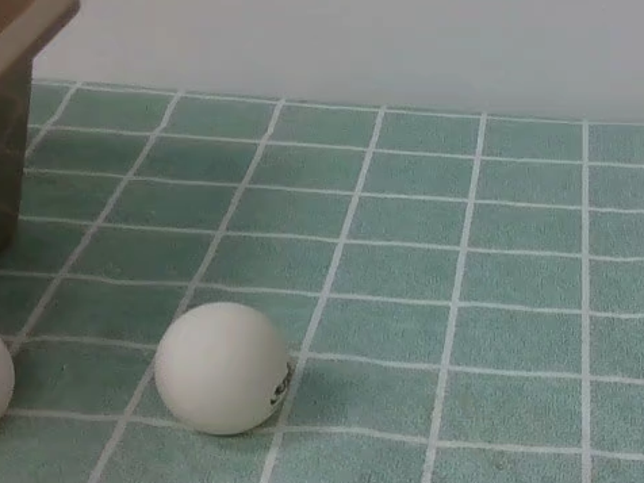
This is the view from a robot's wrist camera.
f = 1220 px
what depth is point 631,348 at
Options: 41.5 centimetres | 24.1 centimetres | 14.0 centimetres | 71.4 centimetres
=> 41.5 centimetres
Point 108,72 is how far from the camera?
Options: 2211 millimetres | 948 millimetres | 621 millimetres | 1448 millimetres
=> 621 millimetres
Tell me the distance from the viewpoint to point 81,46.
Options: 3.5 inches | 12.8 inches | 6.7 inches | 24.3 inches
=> 24.3 inches
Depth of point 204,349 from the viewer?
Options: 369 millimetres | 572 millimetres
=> 369 millimetres
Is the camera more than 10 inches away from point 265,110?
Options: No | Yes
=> Yes
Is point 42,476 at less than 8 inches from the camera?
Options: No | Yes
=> No
